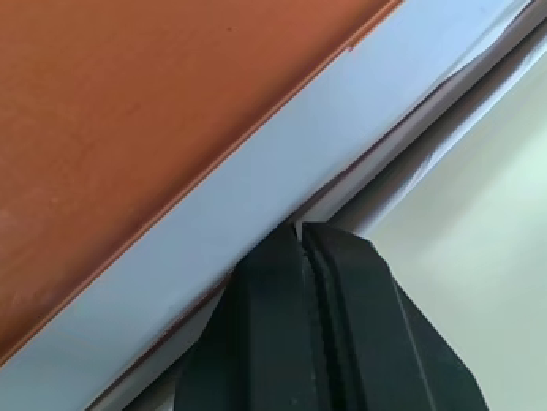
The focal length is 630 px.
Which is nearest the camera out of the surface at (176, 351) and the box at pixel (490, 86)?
The surface at (176, 351) is nearer the lens.
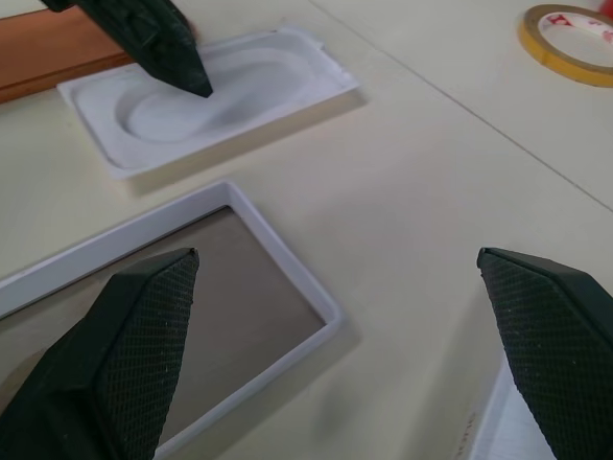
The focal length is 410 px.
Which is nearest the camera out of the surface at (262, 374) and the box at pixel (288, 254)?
The surface at (262, 374) is nearer the lens.
